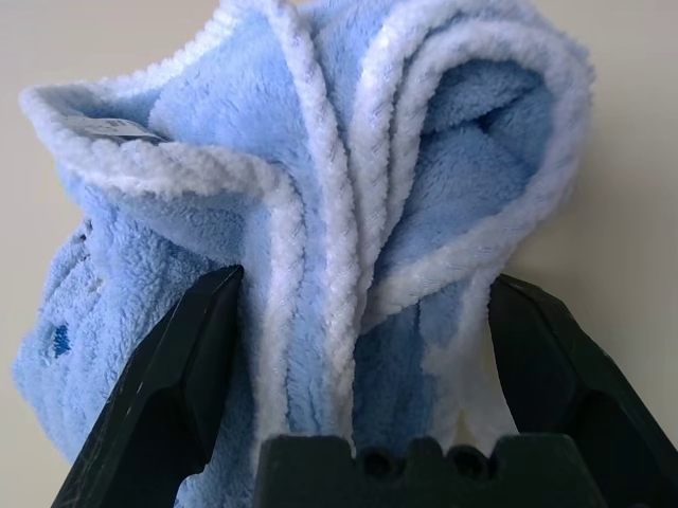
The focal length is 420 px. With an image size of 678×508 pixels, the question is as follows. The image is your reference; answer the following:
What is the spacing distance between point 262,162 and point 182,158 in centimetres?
1.7

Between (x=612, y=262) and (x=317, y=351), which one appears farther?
(x=612, y=262)

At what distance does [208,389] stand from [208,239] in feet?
0.124

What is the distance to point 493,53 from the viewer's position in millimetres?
87

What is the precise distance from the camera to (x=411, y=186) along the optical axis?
0.328 feet

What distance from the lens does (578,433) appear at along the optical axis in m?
0.081

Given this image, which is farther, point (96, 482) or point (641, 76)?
point (641, 76)

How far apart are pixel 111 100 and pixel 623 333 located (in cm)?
17.5

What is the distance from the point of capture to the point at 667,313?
0.132m

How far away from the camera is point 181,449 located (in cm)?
8.2

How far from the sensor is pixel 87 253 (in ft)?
0.410

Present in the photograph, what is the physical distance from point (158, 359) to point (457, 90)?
85mm

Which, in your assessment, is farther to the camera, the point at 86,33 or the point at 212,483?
the point at 86,33

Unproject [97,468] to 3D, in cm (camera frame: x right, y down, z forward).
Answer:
(-3.5, 3.2, 6.1)

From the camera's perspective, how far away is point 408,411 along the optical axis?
0.352ft

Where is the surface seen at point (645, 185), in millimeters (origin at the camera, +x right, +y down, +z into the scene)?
(105, -23, 138)

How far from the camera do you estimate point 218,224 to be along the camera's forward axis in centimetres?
10.5

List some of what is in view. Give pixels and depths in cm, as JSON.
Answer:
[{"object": "white edging", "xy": [339, 227], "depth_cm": 9.3}]
